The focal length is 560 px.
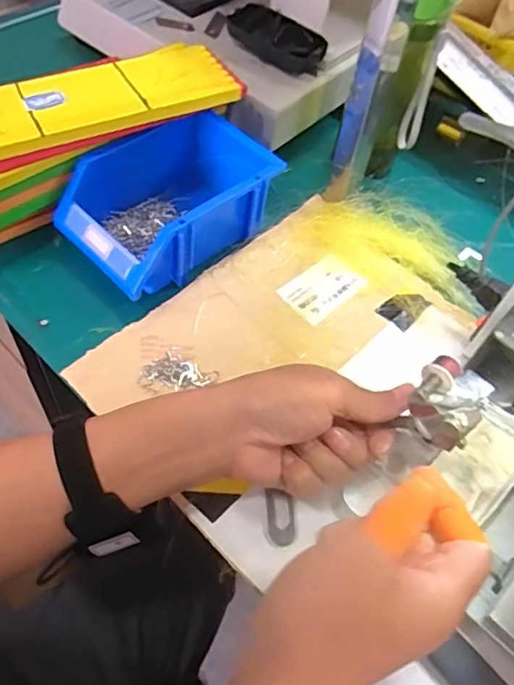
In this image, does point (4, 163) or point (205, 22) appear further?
point (205, 22)

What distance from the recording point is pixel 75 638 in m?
0.501

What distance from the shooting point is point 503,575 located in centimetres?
37.8

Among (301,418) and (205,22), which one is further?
(205,22)

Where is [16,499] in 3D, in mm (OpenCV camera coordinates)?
(-147, 96, 329)

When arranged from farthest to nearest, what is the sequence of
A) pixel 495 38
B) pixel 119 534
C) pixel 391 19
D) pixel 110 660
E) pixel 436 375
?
pixel 495 38, pixel 110 660, pixel 391 19, pixel 119 534, pixel 436 375

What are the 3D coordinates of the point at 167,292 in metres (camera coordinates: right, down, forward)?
(-0.086, -0.044, 0.524)

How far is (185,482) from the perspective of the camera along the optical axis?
35.1cm

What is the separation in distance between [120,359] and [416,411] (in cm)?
25.2

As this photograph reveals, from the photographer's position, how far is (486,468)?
0.425 m

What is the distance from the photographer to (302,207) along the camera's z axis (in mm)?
590

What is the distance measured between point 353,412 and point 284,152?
1.289 feet

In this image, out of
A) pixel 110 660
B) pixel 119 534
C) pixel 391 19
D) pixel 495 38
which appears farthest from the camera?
pixel 495 38

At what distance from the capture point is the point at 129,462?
0.335 metres

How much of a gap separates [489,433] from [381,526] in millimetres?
201

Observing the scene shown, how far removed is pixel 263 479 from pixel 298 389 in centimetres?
6.9

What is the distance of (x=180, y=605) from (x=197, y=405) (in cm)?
30.4

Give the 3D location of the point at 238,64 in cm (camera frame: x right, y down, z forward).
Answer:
(-2.5, -31.4, 65.7)

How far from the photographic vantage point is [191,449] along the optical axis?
0.338m

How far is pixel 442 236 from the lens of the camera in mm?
606

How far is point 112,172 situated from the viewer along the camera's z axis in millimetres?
538

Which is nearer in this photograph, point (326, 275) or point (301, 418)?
point (301, 418)

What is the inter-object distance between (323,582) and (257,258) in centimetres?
36.3
